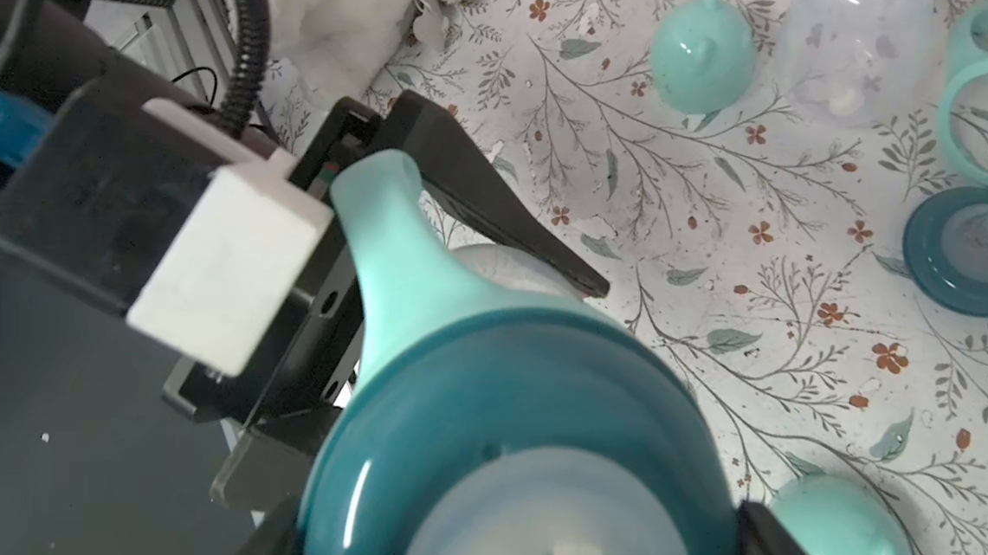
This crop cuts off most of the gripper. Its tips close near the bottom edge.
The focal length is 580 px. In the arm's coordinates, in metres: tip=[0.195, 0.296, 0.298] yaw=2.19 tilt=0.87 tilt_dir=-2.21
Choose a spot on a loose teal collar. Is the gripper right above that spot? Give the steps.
Loose teal collar: at (976, 253)
Going straight down, the gripper lands at: (523, 540)
Error right in the image ≈ 0.160 m
Error up in the image ≈ 0.102 m
Image right, in the arm's axes = (cos(yaw), sin(yaw)) = (cos(2.19), sin(2.19)) = (-0.580, 0.814)
Image up, in the arm's axes = (-sin(yaw), cos(yaw)) = (-0.814, -0.580)
Move = error right · image right + error up · image up = 0.160 · (-0.580, 0.814) + 0.102 · (-0.814, -0.580) = (-0.176, 0.071) m
Goal = tip + move = (0.195, 0.296) + (-0.176, 0.071) = (0.019, 0.367) m
Distance to move = √((-0.176)² + 0.071²) = 0.190 m
Lined up (within 0.02 m)? 0.190 ≥ 0.02, so no
